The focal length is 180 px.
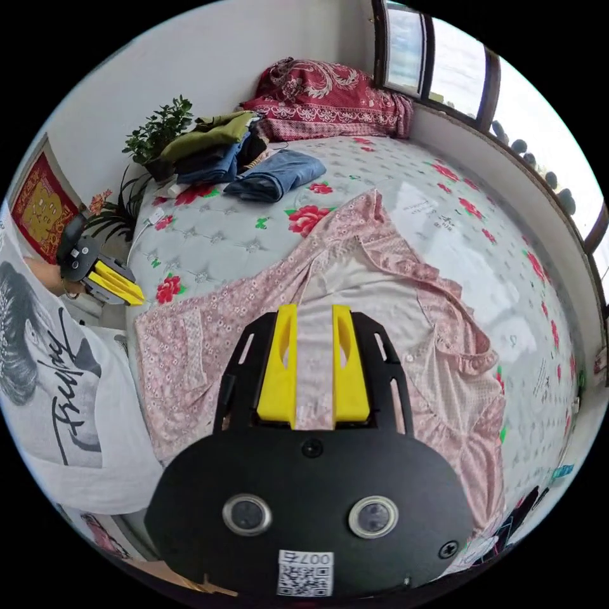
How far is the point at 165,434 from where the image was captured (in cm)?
19.7

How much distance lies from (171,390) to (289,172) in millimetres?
536

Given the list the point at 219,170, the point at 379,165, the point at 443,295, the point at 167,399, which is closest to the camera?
the point at 167,399

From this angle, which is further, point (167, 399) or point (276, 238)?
point (276, 238)

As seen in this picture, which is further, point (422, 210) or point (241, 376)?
point (422, 210)

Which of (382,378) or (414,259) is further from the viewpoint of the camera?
(414,259)

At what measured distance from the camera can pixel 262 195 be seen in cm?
39.7

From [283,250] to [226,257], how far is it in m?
0.122

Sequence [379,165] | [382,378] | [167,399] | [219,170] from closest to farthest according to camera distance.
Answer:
1. [382,378]
2. [167,399]
3. [219,170]
4. [379,165]

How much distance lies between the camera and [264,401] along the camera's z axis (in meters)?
0.063

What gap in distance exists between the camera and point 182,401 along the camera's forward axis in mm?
225

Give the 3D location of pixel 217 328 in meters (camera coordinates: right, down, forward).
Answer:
(-0.146, 0.028, 0.273)

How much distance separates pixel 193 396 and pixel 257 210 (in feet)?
1.414

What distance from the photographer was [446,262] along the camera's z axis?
33.8cm

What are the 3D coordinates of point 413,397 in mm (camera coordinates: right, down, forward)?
(165, 132, 223)

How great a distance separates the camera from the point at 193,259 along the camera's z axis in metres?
0.344

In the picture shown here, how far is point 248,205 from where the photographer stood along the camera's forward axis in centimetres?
41.3

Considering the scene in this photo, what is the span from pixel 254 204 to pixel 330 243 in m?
0.262

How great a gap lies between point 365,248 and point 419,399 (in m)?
0.268

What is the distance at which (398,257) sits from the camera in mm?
308

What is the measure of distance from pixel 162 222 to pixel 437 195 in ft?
3.133

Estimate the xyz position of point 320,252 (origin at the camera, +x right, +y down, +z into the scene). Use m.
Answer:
(0.025, -0.104, 0.308)

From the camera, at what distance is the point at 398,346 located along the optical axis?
262 millimetres
